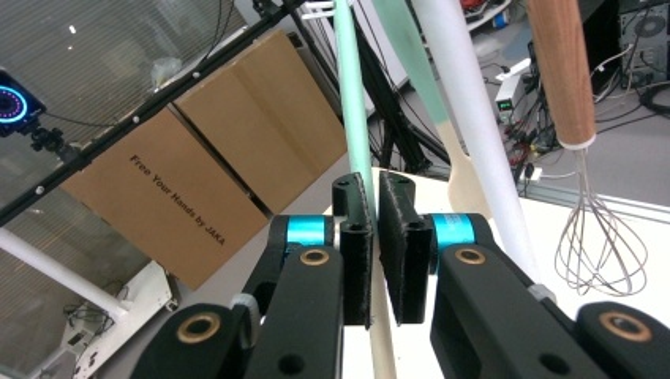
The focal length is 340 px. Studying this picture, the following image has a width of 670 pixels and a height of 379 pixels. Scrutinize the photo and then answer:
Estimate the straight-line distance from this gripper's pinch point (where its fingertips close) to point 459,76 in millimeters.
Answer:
105

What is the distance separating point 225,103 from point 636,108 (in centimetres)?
193.8

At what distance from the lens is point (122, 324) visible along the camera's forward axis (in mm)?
2190

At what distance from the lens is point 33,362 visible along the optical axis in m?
2.508

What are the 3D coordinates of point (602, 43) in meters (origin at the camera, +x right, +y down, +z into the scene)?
(1.131, -0.616, 1.433)

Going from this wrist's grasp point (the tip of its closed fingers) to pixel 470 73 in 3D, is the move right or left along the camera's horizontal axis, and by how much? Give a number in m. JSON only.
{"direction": "right", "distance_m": 0.060}

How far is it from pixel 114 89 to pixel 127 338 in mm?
1591

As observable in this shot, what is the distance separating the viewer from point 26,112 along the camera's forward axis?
0.926m

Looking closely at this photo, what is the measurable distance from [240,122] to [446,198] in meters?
1.624

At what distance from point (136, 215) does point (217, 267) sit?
0.575m

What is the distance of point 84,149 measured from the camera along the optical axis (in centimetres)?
108.6

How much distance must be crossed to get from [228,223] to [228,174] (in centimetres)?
31.1

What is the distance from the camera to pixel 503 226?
0.754 feet

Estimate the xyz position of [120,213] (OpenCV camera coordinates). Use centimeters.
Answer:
(-115.1, 13.2, 183.6)

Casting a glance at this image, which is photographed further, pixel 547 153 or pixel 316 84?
pixel 316 84

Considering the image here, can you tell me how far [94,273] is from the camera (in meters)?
2.557

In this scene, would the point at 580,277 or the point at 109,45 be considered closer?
the point at 580,277

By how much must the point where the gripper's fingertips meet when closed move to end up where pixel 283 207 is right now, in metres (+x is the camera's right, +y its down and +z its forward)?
(-0.349, 0.114, 2.189)

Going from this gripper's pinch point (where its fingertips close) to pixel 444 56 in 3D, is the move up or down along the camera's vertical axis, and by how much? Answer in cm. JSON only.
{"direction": "up", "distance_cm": 7.5}

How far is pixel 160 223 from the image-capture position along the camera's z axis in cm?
194.8

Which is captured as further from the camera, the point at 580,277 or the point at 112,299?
the point at 112,299

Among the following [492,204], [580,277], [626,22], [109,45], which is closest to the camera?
[492,204]

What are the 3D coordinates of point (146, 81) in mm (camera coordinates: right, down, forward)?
(-1281, -737, 2318)

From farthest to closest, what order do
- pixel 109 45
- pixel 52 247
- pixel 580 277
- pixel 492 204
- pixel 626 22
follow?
pixel 52 247 → pixel 109 45 → pixel 626 22 → pixel 580 277 → pixel 492 204

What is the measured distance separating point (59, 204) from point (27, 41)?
1.035m

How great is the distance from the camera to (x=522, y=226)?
230 mm

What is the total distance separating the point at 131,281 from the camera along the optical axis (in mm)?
2605
